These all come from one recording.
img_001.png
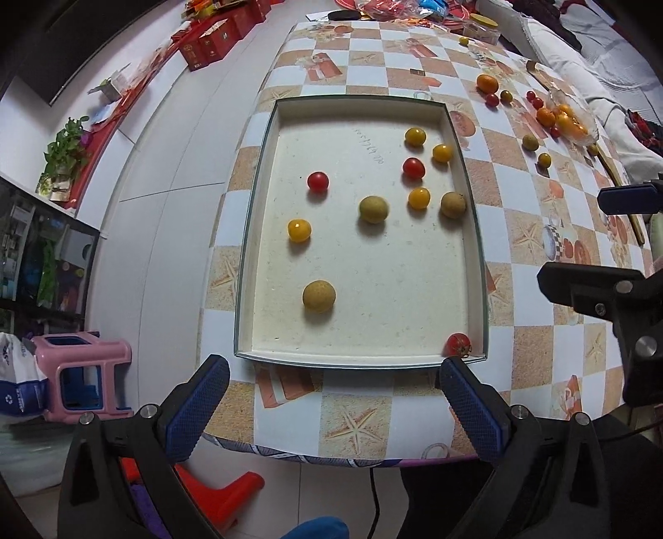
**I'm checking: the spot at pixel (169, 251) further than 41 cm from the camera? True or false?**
true

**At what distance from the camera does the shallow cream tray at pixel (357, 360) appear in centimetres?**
20.9 cm

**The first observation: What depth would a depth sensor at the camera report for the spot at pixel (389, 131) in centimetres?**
26.3 cm

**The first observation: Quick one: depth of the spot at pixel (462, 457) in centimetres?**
18.8 cm

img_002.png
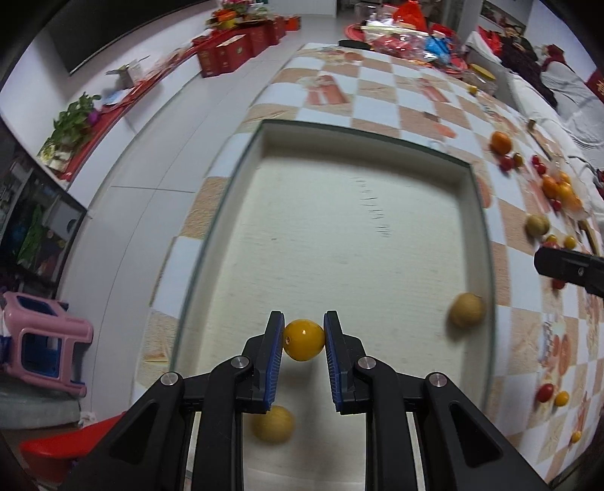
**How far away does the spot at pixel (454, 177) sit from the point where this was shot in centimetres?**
19.3 cm

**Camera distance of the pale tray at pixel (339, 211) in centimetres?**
18.7 cm

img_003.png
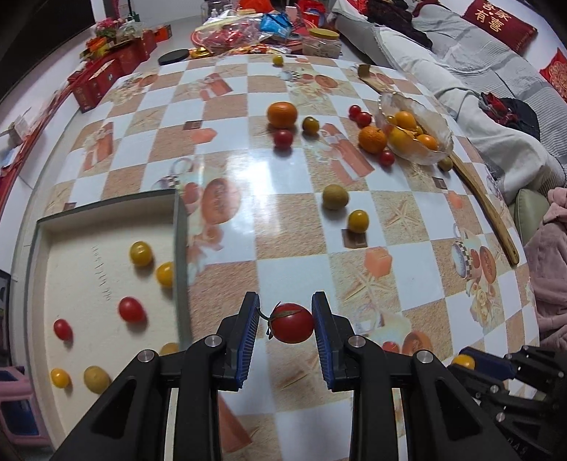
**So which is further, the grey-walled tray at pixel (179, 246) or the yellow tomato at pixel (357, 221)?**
the yellow tomato

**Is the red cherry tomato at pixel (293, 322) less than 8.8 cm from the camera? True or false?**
false

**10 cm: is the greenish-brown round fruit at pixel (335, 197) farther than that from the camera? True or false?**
true

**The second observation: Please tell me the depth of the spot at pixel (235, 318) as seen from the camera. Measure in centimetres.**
15.8 cm

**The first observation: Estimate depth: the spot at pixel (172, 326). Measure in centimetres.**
83.7 cm

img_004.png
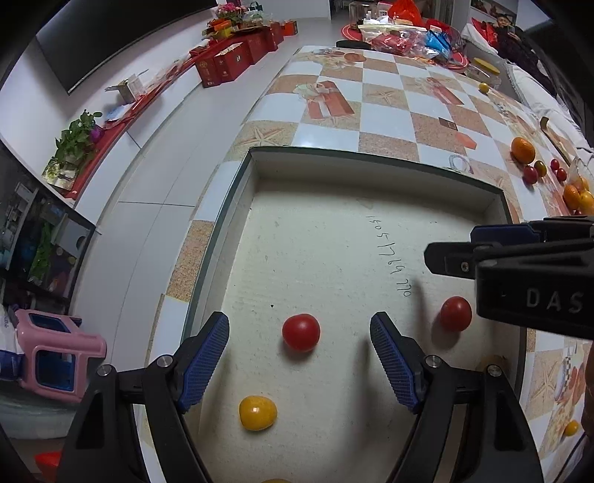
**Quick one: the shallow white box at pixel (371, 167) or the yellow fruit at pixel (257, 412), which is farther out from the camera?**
the shallow white box

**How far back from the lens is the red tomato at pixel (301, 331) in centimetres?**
11.9 cm

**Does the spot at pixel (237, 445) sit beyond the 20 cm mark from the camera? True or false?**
false

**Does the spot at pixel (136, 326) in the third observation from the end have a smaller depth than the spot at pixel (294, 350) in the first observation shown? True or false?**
false

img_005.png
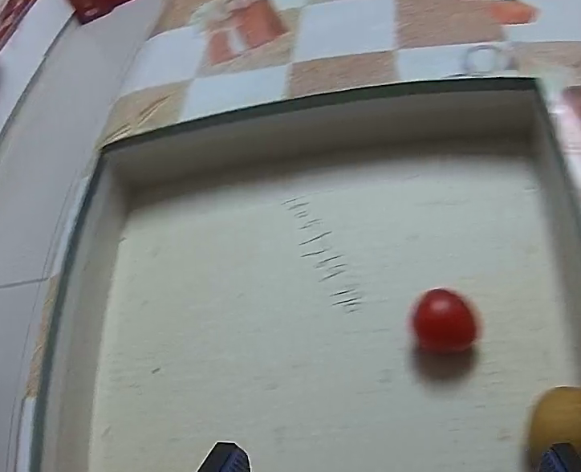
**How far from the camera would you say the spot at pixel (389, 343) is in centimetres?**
17.6 cm

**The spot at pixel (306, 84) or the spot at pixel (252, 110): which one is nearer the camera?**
the spot at pixel (252, 110)

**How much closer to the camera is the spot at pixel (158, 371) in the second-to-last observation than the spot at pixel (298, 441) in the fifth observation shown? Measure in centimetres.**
10.3 cm

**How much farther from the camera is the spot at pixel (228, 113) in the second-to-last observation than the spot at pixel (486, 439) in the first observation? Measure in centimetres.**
114.3 cm

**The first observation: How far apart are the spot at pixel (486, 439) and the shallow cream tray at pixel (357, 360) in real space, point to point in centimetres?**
15.0 cm

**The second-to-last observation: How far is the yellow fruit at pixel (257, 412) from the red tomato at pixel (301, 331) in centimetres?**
5.4 cm

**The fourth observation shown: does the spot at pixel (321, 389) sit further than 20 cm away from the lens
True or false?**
false

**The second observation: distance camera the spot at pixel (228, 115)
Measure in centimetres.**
112.6 cm

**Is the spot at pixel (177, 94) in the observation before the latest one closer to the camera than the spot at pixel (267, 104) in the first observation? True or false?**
false

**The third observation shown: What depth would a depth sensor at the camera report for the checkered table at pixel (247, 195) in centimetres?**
22.2 cm

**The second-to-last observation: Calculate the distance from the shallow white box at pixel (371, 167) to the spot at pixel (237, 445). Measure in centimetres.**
21.7 cm

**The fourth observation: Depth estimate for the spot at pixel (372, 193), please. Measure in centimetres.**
16.9 cm

